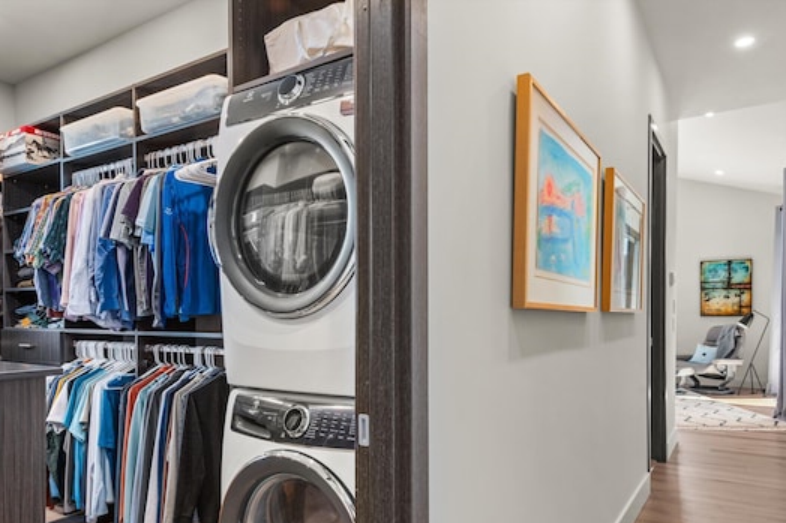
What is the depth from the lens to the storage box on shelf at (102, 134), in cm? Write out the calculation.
Edge pixels: (61, 139), (135, 120)
Actual span parallel to the image plane ~ 40.0 cm
Span in the image = sqrt((135 - 61)**2 + (139 - 120)**2) = 76 px
Focal length ~ 570 px
Depth = focal length * actual span / span in the image = 570 * 40.0 / 76 = 300.0 cm
